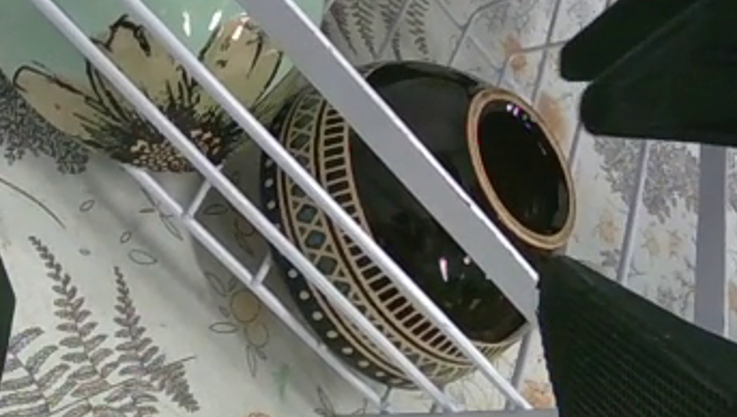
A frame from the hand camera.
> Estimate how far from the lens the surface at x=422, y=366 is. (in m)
Maybe 0.288 m.
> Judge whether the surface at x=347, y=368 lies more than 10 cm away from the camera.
yes
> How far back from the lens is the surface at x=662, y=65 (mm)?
258 mm from the camera.
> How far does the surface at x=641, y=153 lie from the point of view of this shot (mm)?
Maybe 565 mm.
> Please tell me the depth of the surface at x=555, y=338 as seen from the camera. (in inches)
5.7 in.
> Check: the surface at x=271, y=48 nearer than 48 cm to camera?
yes
